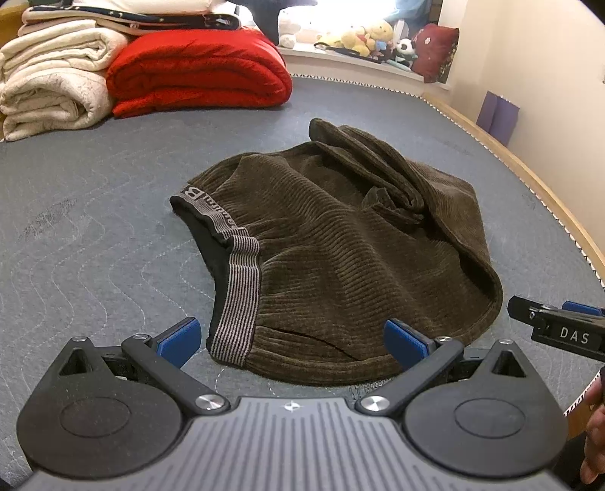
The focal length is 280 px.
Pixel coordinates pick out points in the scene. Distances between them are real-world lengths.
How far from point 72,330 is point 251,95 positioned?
0.795 m

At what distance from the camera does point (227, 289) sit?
303mm

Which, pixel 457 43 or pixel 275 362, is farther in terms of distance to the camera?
pixel 457 43

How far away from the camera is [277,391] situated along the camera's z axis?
260 millimetres

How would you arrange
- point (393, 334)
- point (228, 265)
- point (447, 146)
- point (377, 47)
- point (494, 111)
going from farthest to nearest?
point (377, 47) > point (494, 111) > point (447, 146) > point (228, 265) > point (393, 334)

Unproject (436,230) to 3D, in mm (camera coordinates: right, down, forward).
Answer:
(229, -37, 431)

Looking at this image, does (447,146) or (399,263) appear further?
(447,146)

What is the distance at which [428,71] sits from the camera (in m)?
1.238

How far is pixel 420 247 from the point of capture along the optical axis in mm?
411

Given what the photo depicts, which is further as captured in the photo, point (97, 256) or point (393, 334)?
point (97, 256)

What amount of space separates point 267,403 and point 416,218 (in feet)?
1.441

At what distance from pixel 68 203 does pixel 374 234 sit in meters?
0.566

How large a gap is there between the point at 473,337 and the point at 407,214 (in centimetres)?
22.3

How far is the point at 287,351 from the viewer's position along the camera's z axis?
0.915 ft

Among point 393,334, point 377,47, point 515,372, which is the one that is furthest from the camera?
point 377,47

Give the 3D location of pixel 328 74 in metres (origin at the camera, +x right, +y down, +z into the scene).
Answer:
(0.153, -0.922, 1.257)

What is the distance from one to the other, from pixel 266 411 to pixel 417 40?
6.282 ft

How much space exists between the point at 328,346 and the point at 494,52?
1.903m

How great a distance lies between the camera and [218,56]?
643 millimetres

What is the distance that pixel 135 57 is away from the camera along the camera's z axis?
579 millimetres

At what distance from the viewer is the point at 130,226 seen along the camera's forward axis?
0.395 meters

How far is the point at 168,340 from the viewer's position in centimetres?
10.2

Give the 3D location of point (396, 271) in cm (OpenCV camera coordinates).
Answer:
(13.4, 2.6, 37.4)
